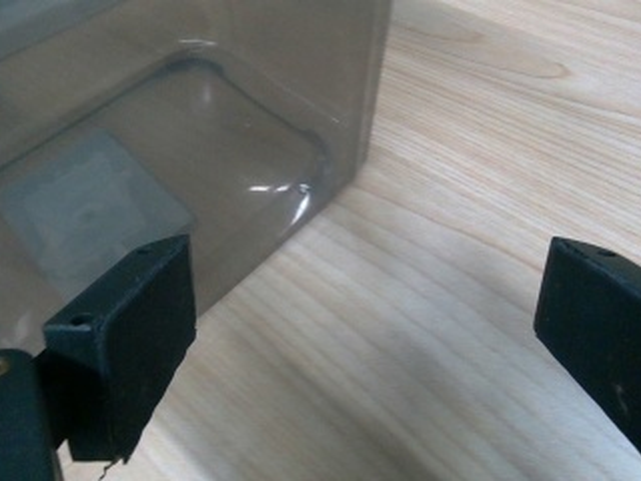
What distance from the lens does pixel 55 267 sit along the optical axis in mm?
155

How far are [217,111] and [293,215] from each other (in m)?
0.067

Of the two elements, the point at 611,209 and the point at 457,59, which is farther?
the point at 457,59

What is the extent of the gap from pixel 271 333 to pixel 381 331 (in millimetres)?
34

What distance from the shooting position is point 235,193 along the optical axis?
0.545 ft

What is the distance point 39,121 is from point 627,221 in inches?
9.56

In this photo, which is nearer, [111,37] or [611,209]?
[611,209]

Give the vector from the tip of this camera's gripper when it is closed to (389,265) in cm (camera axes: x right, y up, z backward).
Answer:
(1.4, 0.0, -3.4)

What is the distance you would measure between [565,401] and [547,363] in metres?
0.011

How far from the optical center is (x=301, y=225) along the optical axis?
0.515 feet

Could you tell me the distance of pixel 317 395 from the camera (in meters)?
0.126

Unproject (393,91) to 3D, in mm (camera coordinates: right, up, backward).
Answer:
(32, 65, -189)

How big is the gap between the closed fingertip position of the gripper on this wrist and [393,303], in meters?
0.033

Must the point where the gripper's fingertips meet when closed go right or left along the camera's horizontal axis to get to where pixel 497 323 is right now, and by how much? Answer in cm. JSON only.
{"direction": "right", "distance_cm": 4.5}

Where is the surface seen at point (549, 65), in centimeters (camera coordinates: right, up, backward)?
(10.1, 7.7, -19.0)

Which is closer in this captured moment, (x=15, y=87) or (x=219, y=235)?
(x=219, y=235)

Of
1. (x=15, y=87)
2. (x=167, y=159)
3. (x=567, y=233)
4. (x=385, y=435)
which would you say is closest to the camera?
(x=385, y=435)

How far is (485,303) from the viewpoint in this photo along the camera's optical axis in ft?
0.449

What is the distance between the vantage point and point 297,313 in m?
0.140

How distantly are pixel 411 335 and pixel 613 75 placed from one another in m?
0.148

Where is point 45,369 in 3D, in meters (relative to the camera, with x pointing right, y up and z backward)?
(-0.039, -0.019, -0.062)

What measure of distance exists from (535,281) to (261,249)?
9.1cm

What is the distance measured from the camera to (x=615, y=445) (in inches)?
4.49

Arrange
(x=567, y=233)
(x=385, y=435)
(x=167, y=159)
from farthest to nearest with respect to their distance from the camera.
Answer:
(x=167, y=159)
(x=567, y=233)
(x=385, y=435)

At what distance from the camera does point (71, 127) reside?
192 millimetres

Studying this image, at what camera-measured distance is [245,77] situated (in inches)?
7.89

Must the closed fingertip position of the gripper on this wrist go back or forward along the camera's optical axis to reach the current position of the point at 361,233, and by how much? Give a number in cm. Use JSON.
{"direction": "forward", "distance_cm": 4.1}
